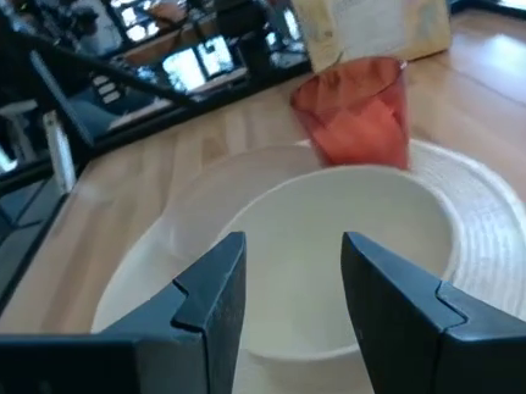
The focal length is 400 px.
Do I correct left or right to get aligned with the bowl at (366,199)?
Right

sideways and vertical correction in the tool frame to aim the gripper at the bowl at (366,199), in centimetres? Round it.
Right: 6 cm; down: 5 cm

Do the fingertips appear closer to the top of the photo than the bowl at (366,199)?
No

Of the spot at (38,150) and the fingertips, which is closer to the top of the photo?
The spot at (38,150)

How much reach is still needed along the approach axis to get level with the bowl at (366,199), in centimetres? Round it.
16 cm

